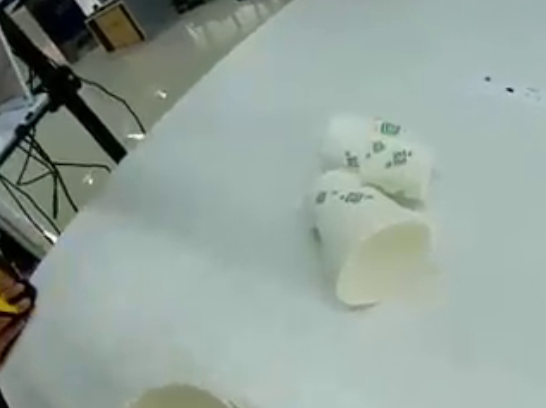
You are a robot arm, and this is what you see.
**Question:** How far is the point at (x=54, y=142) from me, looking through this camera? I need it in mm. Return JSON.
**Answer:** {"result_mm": 3211}

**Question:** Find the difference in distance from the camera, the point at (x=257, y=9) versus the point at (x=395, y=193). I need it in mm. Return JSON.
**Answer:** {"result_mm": 3121}

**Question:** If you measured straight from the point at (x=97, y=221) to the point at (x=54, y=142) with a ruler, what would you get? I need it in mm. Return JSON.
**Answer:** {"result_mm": 3467}

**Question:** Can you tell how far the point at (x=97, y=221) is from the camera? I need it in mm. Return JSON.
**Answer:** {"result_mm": 456}

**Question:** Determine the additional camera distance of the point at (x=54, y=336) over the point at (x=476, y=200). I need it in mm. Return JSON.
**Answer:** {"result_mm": 61}

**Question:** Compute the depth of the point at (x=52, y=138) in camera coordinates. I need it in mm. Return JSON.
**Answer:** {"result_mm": 3306}

